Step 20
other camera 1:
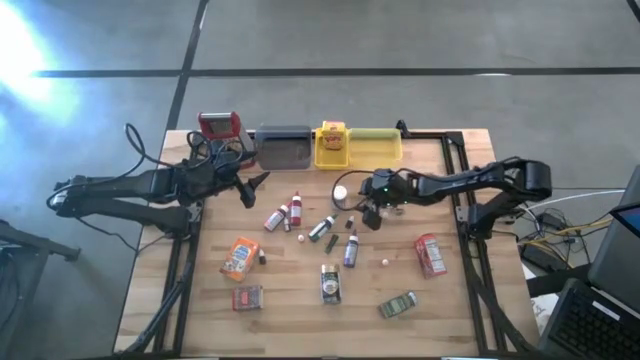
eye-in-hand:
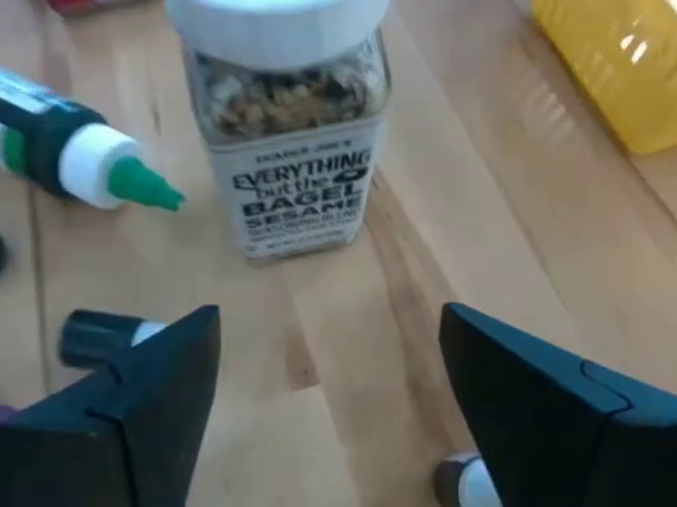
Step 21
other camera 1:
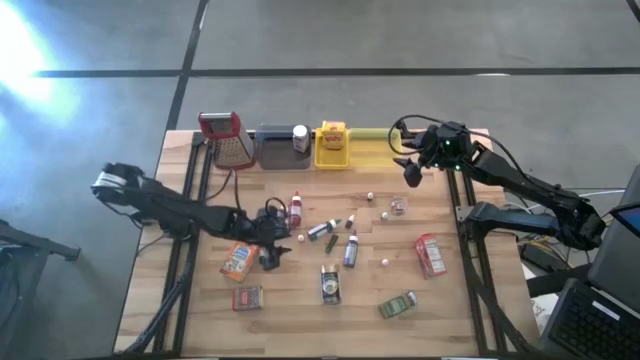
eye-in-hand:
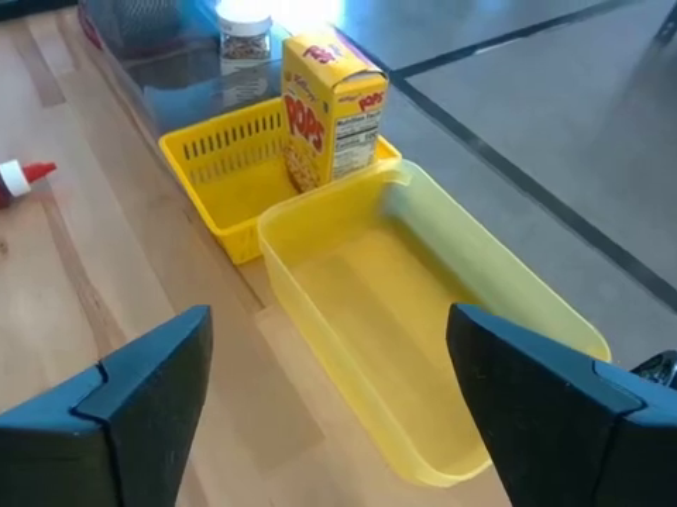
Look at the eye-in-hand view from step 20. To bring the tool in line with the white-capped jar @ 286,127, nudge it left.
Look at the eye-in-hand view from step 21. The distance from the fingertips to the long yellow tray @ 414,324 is 22.3 centimetres.
